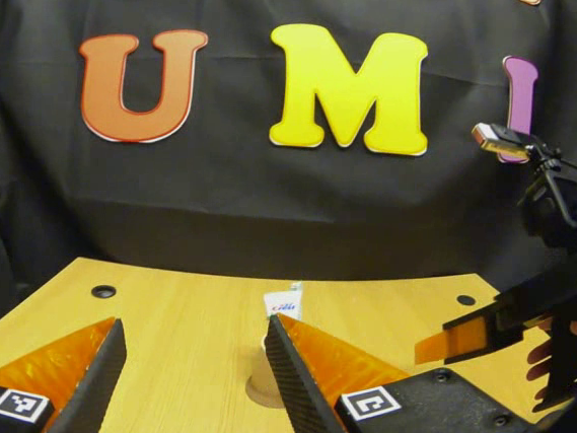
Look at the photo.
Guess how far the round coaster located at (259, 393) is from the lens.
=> 41.1 cm
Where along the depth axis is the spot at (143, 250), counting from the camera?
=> 75.5 cm
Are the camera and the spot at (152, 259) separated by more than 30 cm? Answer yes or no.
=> yes
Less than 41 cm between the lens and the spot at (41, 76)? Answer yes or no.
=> no
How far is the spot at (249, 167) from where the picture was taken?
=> 71.1 cm
